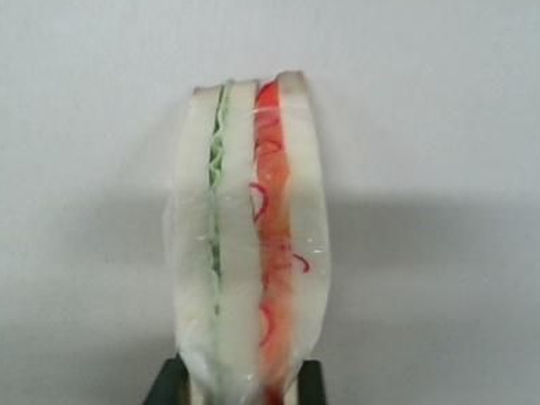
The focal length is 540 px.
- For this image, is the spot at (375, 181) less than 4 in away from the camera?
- Nope.
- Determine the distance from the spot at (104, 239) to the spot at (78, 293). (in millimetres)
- 26 mm.
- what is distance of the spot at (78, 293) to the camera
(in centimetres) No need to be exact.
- 23 cm.
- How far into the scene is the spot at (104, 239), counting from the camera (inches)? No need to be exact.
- 9 in.
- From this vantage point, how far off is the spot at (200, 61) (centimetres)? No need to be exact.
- 22 cm.
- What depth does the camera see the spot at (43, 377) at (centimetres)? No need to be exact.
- 23 cm.
